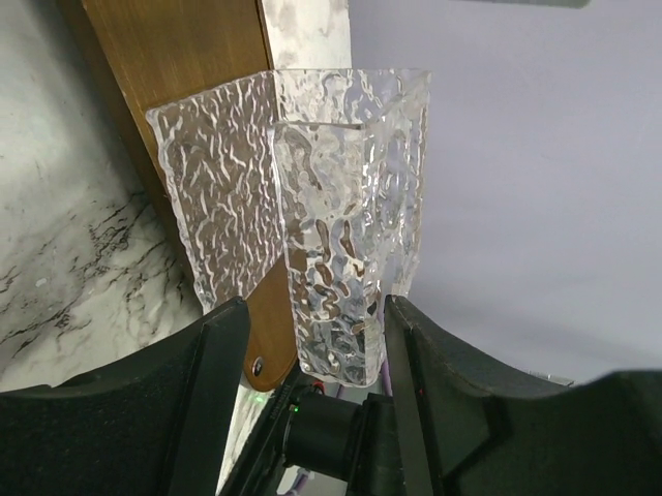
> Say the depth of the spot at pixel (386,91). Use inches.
6.9 inches.
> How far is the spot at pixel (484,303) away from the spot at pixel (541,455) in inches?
22.4 inches.
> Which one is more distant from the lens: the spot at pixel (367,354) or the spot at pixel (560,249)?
The spot at pixel (560,249).
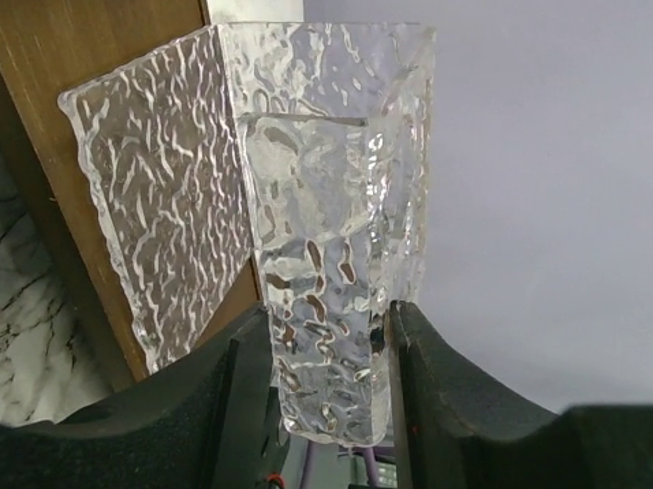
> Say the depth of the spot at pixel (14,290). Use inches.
6.1 inches.
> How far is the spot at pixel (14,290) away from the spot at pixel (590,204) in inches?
17.7 inches.
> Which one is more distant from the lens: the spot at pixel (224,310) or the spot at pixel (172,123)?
The spot at pixel (224,310).
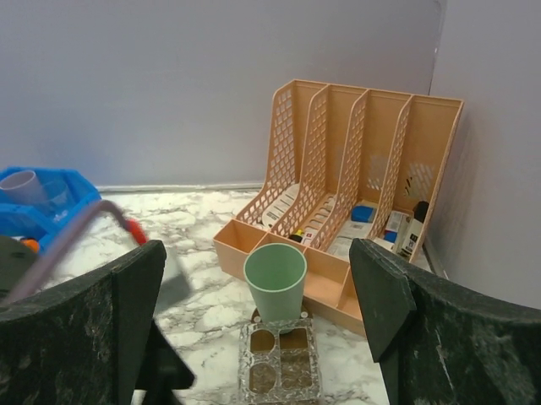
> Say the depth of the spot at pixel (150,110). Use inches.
30.9 inches.
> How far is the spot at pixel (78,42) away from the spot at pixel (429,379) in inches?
33.7 inches.
